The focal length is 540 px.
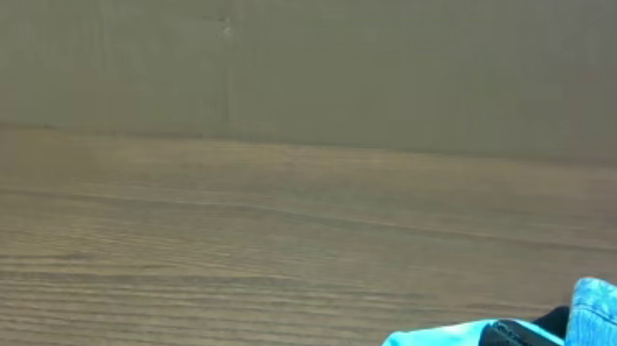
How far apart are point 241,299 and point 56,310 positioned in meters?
0.134

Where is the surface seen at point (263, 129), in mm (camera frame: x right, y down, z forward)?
(-57, -53, 644)

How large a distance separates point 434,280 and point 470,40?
28.1cm

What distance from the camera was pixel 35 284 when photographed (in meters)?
0.388

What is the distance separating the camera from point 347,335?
1.209 ft

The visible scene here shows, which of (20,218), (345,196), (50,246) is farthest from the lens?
(345,196)

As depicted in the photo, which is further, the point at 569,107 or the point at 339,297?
the point at 569,107

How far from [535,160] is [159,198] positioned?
1.349 feet

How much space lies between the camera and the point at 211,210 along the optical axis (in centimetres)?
50.2

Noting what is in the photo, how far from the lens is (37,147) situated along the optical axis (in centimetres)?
60.6

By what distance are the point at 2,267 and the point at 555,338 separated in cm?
39.4

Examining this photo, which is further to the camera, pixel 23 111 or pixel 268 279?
pixel 23 111

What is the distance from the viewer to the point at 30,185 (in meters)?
0.526

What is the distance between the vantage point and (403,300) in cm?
40.5

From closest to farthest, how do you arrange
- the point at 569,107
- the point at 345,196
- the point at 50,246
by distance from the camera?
the point at 50,246 < the point at 345,196 < the point at 569,107

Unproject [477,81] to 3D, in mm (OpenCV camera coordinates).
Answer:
(178, -99, 605)

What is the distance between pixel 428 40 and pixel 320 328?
0.347m

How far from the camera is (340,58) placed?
0.602 meters

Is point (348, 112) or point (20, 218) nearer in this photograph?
point (20, 218)

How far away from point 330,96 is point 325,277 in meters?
0.261

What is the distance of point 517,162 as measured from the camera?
0.629 m

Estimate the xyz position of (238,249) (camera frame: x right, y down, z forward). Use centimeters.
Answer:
(-6.0, 6.4, 44.7)

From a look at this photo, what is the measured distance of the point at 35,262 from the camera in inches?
16.18
